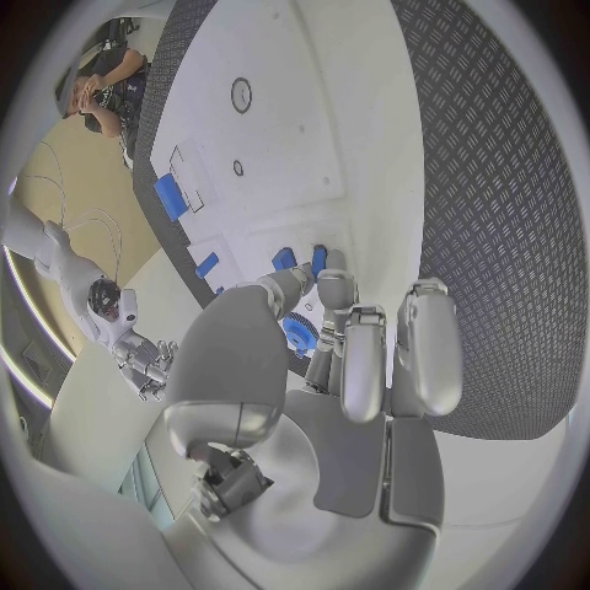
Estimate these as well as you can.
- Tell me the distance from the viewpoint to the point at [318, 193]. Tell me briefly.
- Close to 10.7 cm.
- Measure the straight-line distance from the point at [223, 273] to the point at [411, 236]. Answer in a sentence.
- My estimate is 26.3 cm.
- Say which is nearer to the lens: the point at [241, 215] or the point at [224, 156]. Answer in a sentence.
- Pretty sure it's the point at [224, 156].
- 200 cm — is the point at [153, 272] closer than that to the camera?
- yes
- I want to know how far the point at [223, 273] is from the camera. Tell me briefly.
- Maybe 26.2 cm.
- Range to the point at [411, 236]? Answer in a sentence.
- It's roughly 9.3 cm from the lens.
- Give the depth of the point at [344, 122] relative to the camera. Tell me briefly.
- Close to 7.5 cm.
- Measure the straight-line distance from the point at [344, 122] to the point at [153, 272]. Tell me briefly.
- approx 175.8 cm
